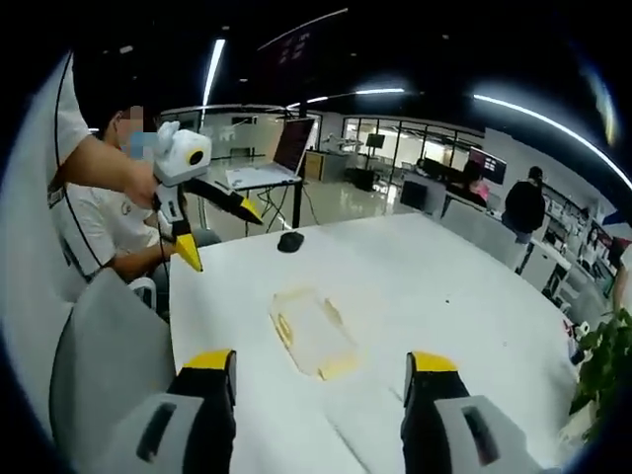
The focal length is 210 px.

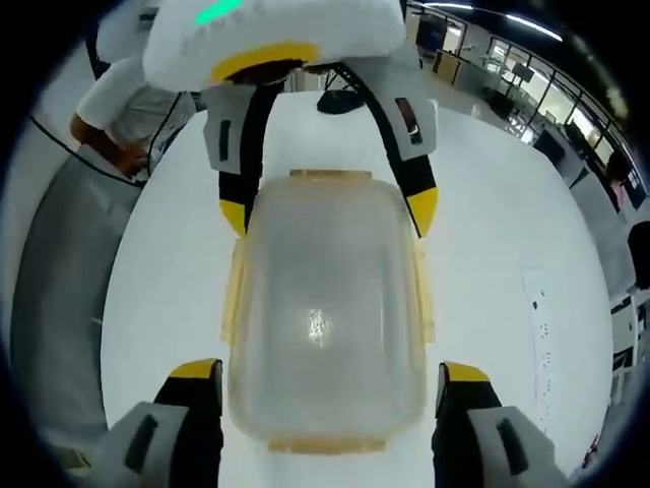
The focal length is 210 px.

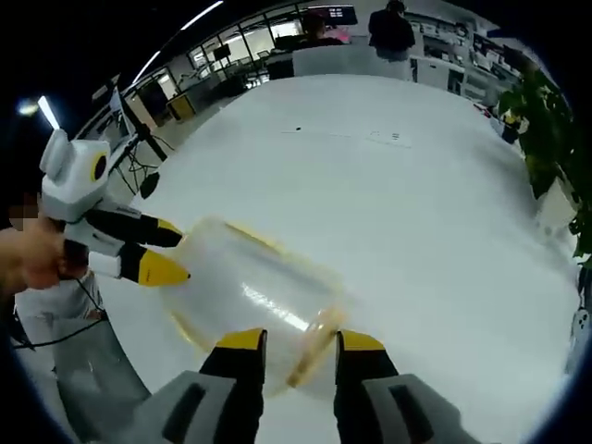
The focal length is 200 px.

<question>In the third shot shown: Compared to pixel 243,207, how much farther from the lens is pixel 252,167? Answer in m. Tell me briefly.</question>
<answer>by 0.05 m</answer>
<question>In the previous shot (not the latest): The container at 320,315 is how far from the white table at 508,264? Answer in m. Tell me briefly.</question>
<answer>~0.25 m</answer>
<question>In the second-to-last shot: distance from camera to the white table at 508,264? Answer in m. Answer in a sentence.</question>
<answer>The depth is 0.21 m.</answer>
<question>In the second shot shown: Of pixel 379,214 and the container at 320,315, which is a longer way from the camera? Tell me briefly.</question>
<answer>Looks like pixel 379,214.</answer>
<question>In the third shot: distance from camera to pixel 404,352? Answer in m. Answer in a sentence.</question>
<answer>Pixel 404,352 sits about 0.15 m away.</answer>
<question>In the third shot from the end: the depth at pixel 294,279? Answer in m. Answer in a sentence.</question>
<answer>Its depth is about 0.48 m.</answer>
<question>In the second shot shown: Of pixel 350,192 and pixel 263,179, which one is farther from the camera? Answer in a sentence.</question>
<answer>Pixel 263,179 is farther.</answer>
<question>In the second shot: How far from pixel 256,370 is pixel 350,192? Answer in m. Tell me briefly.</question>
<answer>approx 0.18 m</answer>
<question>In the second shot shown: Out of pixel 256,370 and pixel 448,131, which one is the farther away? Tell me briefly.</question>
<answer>pixel 448,131</answer>
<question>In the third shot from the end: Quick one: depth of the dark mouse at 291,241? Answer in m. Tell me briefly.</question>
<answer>Maybe 0.59 m.</answer>
